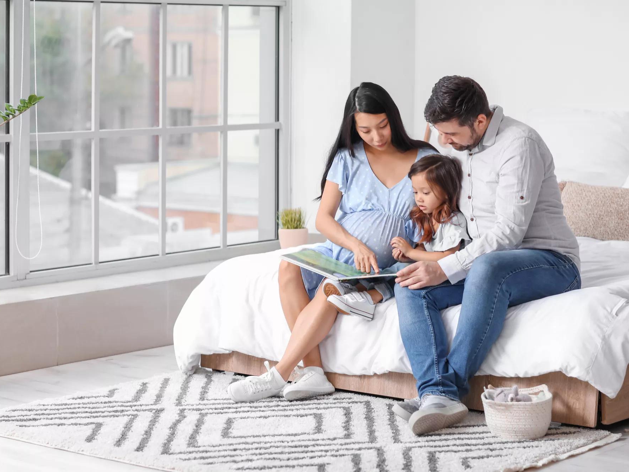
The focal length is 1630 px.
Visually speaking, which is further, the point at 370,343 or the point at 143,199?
the point at 143,199

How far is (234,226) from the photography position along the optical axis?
8.65 meters

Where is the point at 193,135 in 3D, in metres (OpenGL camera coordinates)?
(-0.60, 0.50, -8.10)

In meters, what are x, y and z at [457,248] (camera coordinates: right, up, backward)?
(0.46, -0.04, -5.21)

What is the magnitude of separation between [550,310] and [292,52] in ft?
14.3

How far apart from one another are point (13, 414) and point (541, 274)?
172 cm

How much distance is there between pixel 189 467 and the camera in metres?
4.18

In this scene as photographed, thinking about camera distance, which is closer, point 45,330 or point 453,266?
point 453,266

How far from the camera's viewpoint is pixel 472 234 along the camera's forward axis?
5124 millimetres

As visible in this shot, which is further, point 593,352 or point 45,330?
point 45,330

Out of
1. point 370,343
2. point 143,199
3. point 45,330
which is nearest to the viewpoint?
point 370,343

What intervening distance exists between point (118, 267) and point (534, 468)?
12.0 feet

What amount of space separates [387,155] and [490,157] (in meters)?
0.68

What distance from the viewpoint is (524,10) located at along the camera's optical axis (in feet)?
27.5

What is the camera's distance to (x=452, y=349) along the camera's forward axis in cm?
484

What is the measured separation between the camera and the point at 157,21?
772 cm

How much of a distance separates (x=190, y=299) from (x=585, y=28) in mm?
2822

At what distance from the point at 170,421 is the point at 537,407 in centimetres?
116

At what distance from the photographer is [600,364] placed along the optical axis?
452 cm

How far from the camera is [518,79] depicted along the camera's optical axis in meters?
8.46

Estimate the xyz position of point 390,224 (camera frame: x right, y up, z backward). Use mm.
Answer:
(256, 39, -5463)

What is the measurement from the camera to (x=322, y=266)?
527 cm

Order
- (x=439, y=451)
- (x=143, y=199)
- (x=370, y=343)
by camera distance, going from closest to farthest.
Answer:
1. (x=439, y=451)
2. (x=370, y=343)
3. (x=143, y=199)
